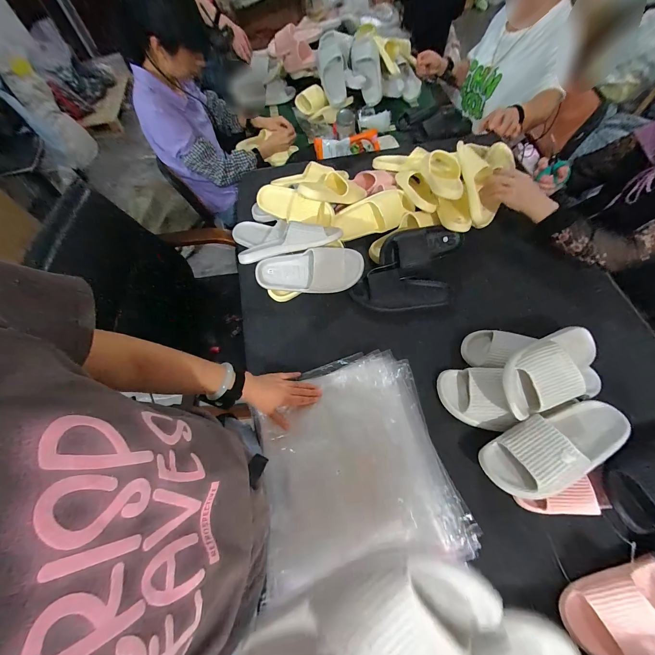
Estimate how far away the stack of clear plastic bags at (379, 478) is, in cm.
57.7
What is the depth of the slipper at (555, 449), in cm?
52.2
